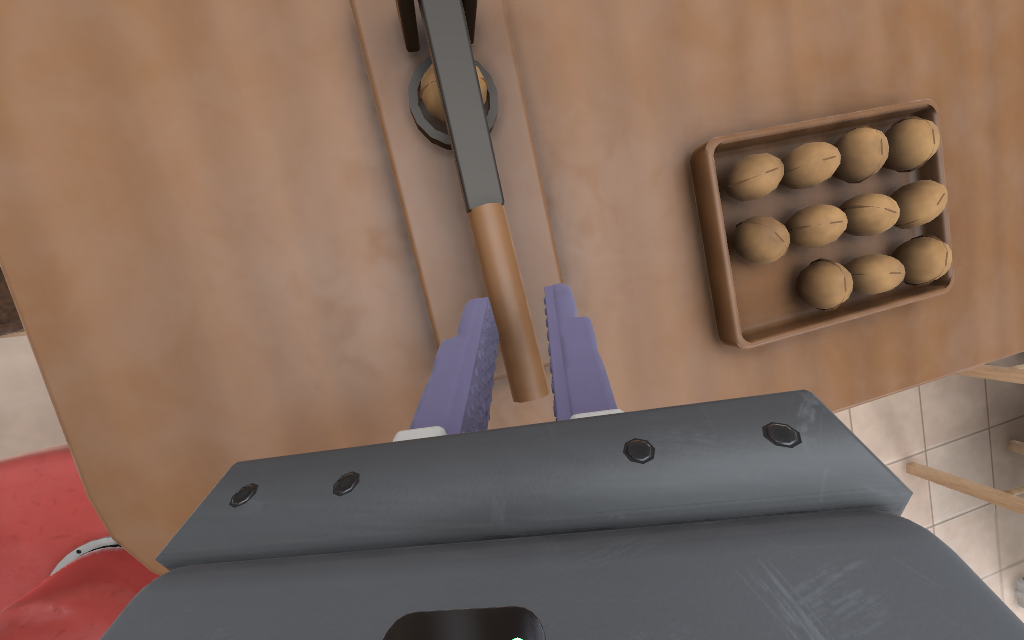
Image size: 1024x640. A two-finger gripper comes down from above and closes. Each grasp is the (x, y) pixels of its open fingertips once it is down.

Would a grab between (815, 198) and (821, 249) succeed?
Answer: Yes

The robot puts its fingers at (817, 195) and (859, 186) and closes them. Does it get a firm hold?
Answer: Yes

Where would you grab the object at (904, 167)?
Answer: [[797, 102], [805, 161]]

